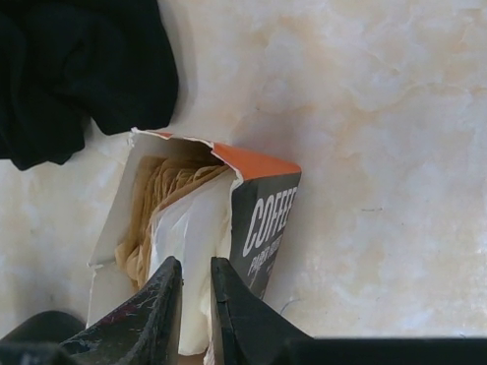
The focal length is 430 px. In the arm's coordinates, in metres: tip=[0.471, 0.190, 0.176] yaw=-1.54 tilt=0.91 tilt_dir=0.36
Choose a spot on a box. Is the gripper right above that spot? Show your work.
Box: pixel (268, 177)
Where the gripper would land: (250, 244)
Error right in the picture: about 0.011 m
Error up in the picture: about 0.032 m
Picture right, in the arm's axes = (cos(yaw), sin(yaw)) = (cos(-1.54), sin(-1.54)) = (0.031, -1.000)
Picture up, in the arm's axes = (-sin(yaw), cos(yaw)) = (1.000, 0.031)
Move = error right * picture right + error up * picture up = 0.011 * (0.031, -1.000) + 0.032 * (1.000, 0.031) = (0.032, -0.010) m
Target = tip + move = (0.471, 0.190) + (0.032, -0.010) = (0.503, 0.180) m
Distance to move = sqrt(0.032^2 + (-0.010)^2) = 0.034 m
Lined up (within 0.02 m)? 0.034 >= 0.02, so no
